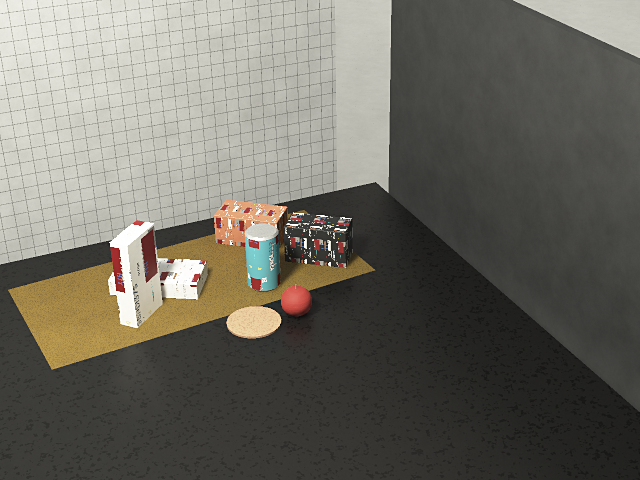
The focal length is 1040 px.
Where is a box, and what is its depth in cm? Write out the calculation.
Location: (136, 273)
Opposite edges: (130, 225), (141, 323)
Size in the image = sqrt((141 - 130)**2 + (323 - 225)**2) = 99 px
True size ~ 19.0 cm
Distance from the camera = focal length * true size / size in the image = 1040 * 19.0 / 99 = 199.6 cm
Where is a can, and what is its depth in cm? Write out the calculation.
Location: (262, 257)
Opposite edges: (261, 224), (264, 291)
Size in the image = sqrt((264 - 261)**2 + (291 - 224)**2) = 67 px
True size ~ 13.3 cm
Distance from the camera = focal length * true size / size in the image = 1040 * 13.3 / 67 = 206.4 cm
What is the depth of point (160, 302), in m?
2.010
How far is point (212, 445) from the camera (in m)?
1.654
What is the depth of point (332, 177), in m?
2.715
